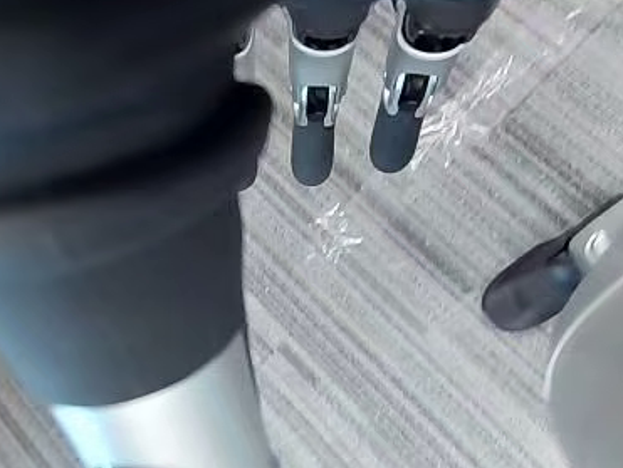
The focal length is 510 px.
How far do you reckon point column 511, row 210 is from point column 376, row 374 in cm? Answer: Roughly 23.2 centimeters
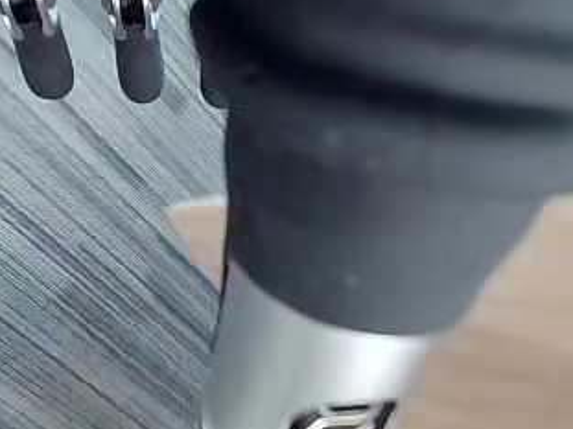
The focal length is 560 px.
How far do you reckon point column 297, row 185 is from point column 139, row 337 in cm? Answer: Roughly 66.8 centimeters
